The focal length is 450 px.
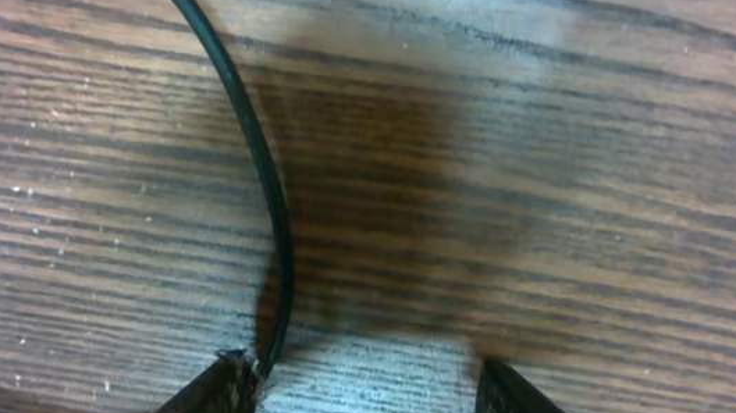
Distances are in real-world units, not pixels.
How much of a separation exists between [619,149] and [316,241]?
66 mm

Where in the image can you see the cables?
[278,216]

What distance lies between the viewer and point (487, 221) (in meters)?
0.10

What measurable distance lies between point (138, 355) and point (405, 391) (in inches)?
2.54

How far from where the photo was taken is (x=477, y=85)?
0.09 metres

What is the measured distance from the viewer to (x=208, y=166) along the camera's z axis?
0.315 feet

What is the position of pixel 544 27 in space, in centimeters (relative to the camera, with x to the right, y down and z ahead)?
(3.4, -3.5, 8.7)

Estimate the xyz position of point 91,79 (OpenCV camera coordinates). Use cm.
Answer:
(-5.7, -2.6, 9.3)

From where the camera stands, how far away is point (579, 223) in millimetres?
95

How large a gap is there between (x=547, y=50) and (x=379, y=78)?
0.03m

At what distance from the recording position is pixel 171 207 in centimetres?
9.9

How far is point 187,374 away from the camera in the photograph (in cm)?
10.8

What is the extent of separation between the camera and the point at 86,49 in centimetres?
9.2

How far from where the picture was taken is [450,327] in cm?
10.2

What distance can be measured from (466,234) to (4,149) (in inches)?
3.99
